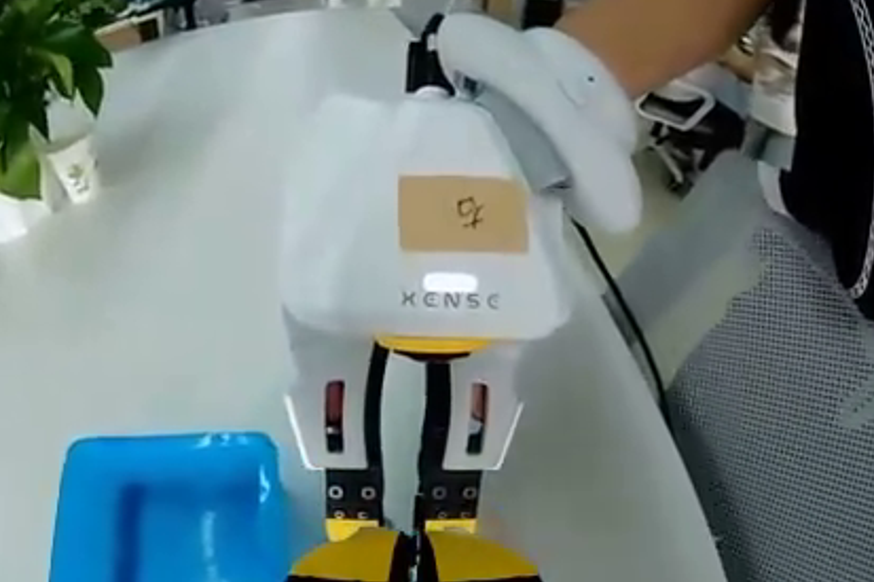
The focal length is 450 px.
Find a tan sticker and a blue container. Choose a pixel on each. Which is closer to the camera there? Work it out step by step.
Tan sticker: pixel (447, 212), depth ≈ 8.1 cm
Blue container: pixel (170, 555), depth ≈ 19.7 cm
Comparison: 8.1 < 19.7
Closer to the camera: tan sticker
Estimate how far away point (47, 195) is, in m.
0.40
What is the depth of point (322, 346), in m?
0.15
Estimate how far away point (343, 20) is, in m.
1.08
